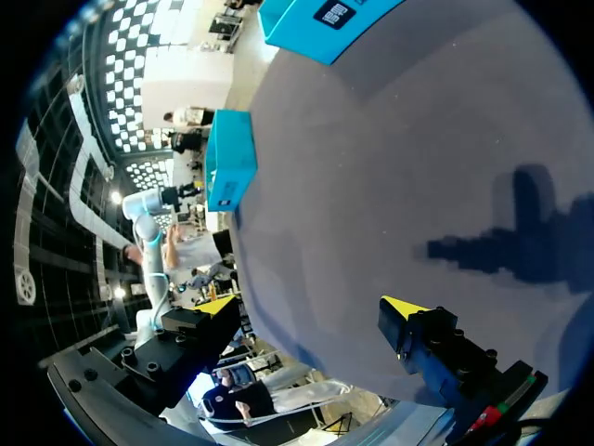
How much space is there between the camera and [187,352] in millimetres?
54

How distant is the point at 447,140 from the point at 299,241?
35.4cm

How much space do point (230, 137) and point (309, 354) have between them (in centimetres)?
73.2

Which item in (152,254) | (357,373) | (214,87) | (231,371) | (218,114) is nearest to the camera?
(357,373)

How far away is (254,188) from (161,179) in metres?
7.700

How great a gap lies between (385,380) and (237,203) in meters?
0.831

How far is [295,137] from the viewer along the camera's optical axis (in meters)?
0.411

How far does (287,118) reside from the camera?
1.430 feet

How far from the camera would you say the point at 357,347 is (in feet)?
1.034

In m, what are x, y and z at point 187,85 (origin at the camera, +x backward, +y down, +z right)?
(-3.488, -3.933, -3.399)

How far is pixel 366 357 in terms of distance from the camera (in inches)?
11.72

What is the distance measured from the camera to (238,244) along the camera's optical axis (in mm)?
903

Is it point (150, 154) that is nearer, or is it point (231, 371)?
point (231, 371)

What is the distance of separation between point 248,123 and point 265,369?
3965mm

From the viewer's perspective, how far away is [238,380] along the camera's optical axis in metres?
2.670

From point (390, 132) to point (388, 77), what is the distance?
0.091 metres

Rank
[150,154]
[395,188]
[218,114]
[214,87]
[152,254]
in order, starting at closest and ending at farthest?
[395,188] → [218,114] → [152,254] → [214,87] → [150,154]

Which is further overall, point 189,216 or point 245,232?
point 189,216

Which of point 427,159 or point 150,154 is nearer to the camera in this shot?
point 427,159

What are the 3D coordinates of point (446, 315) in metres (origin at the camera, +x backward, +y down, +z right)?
(-0.070, 0.042, 0.065)

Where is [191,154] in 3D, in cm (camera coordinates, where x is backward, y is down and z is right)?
(-605.9, -280.2, -450.2)

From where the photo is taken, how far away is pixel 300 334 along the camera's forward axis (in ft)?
1.628

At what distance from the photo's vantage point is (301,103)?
1.249 feet
